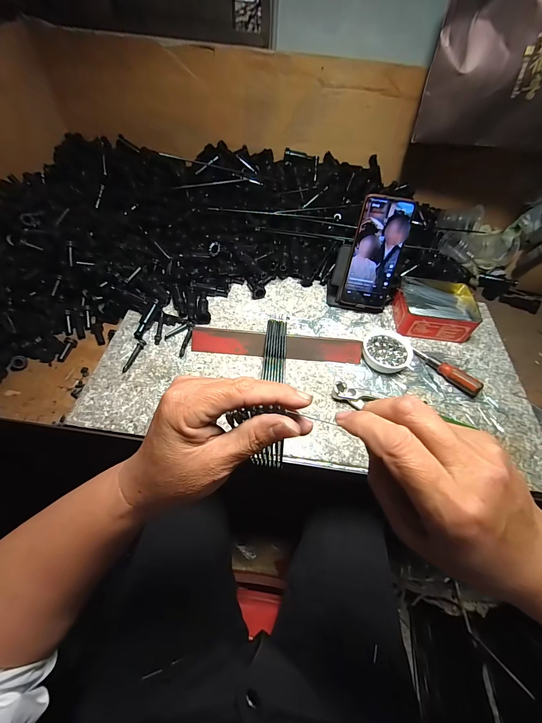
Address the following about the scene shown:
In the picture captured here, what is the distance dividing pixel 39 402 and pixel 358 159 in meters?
0.732

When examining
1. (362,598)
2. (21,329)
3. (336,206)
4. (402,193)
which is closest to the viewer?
(362,598)

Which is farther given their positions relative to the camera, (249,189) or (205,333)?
(249,189)

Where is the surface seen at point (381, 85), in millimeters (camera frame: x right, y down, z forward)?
(200, -499, 545)

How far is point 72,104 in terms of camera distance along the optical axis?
63.5 centimetres

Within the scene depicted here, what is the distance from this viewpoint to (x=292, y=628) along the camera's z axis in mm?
422

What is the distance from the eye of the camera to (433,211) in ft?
2.171

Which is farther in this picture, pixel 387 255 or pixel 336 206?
pixel 336 206

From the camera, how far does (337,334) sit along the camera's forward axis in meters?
0.509

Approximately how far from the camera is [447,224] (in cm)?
64.1

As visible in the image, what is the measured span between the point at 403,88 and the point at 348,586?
32.56 inches

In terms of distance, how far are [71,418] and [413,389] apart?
47.7cm

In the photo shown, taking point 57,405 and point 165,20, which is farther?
point 165,20

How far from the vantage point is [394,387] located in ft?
1.478

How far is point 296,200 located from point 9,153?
512 millimetres

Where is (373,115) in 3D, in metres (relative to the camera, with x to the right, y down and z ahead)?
(0.196, -0.472, 0.577)

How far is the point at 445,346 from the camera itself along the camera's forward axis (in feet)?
1.673

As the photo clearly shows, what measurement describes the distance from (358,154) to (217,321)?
0.468 m

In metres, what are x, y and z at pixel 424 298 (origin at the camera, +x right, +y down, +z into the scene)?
(0.269, -0.110, 0.526)

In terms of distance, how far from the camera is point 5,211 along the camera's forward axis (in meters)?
0.473

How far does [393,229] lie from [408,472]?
1.424 feet

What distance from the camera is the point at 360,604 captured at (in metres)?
0.400

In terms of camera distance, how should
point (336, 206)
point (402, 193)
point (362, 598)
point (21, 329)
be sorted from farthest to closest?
1. point (402, 193)
2. point (336, 206)
3. point (21, 329)
4. point (362, 598)
